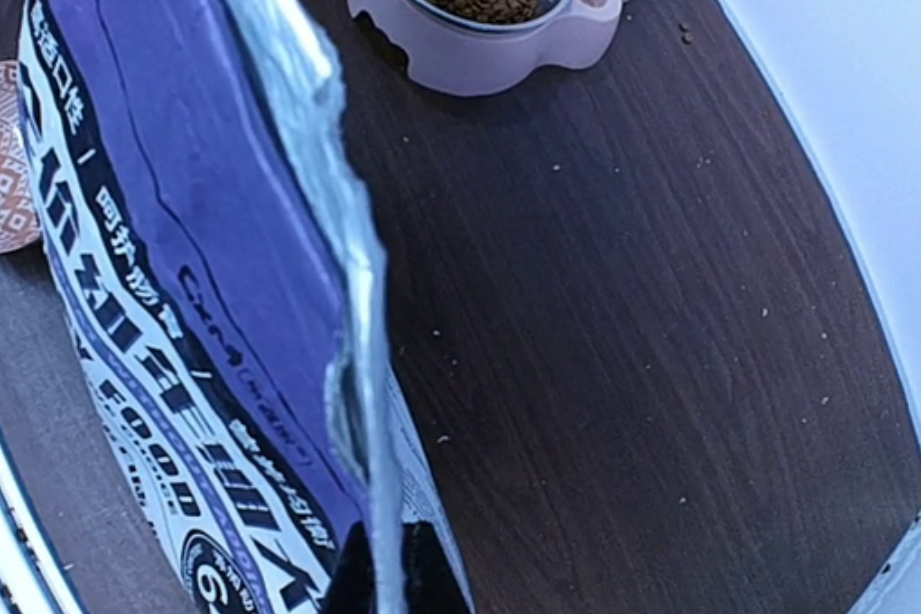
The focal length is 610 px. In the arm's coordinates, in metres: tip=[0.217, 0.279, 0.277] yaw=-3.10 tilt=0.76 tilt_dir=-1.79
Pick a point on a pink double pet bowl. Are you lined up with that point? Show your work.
Pink double pet bowl: pixel (457, 58)
Spot straight below the gripper: (394, 546)
Error right in the picture ≈ 0.104 m
Error up in the picture ≈ 0.251 m
Picture right, in the arm's axes = (cos(yaw), sin(yaw)) = (cos(-3.10), sin(-3.10)) = (-0.999, -0.042)
Picture up, in the arm's axes = (-sin(yaw), cos(yaw)) = (0.042, -0.999)
Move = error right × picture right + error up × picture up = 0.104 × (-0.999, -0.042) + 0.251 × (0.042, -0.999) = (-0.093, -0.255) m
New position = tip + move = (0.217, 0.279) + (-0.093, -0.255) = (0.124, 0.024) m
Distance to move = √((-0.093)² + (-0.255)²) = 0.271 m
Lined up (within 0.02 m)? 0.271 ≥ 0.02, so no
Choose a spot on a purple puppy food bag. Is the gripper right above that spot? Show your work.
Purple puppy food bag: pixel (217, 257)
Spot straight below the gripper: (394, 546)
Error right in the picture ≈ -0.029 m
Error up in the picture ≈ 0.047 m
Picture right, in the arm's axes = (cos(yaw), sin(yaw)) = (cos(-3.10), sin(-3.10)) = (-0.999, -0.042)
Picture up, in the arm's axes = (-sin(yaw), cos(yaw)) = (0.042, -0.999)
Move = error right × picture right + error up × picture up = -0.029 × (-0.999, -0.042) + 0.047 × (0.042, -0.999) = (0.031, -0.046) m
New position = tip + move = (0.217, 0.279) + (0.031, -0.046) = (0.248, 0.233) m
Distance to move = √(0.031² + (-0.046)²) = 0.055 m
Lined up (within 0.02 m)? 0.055 ≥ 0.02, so no
